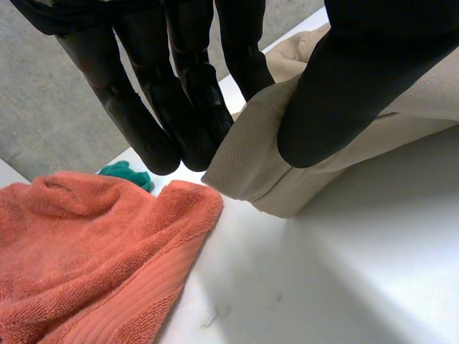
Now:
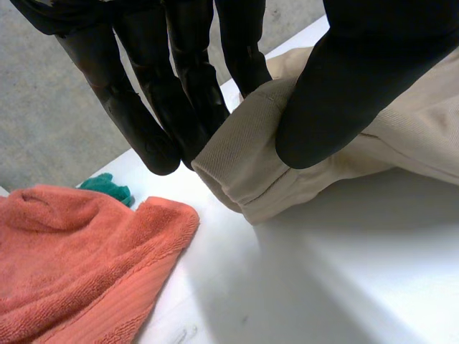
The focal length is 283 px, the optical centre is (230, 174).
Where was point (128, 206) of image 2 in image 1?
[148, 191]
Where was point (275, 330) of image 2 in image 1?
[312, 307]
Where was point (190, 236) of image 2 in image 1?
[215, 219]
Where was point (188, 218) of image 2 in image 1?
[213, 201]
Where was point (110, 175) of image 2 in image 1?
[127, 163]
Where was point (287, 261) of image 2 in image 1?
[320, 240]
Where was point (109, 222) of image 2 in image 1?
[131, 207]
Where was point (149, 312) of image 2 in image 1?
[179, 293]
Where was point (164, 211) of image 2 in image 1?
[188, 194]
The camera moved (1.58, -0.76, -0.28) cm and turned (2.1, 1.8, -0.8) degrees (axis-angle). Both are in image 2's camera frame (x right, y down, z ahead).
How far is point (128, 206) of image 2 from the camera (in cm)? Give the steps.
Match in image 1: (148, 191)
Lens distortion: small
Without the rotation = (148, 191) rotated by (-2.1, -1.8, 0.8) degrees = (138, 200)
Parallax in x = 138 - 128 = 10 px
Pixels from centre = 138 - 230 = -92 px
Depth = (focal length * move right - pixels from centre * move ahead) / parallax = (283 * 1.58 - (-92) * (-0.28)) / 10 = (447.14 - 25.76) / 10 = 421.38 / 10 = 42.1 cm
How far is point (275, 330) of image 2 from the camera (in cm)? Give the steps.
Match in image 1: (312, 307)
Lens distortion: small
Without the rotation = (312, 307) rotated by (-2.1, -1.8, 0.8) degrees = (302, 320)
Parallax in x = 302 - 275 = 27 px
Pixels from centre = 302 - 230 = 72 px
Depth = (focal length * move right - pixels from centre * move ahead) / parallax = (283 * 1.58 - 72 * (-0.28)) / 27 = (447.14 - (-20.16)) / 27 = 467.3 / 27 = 17.3 cm
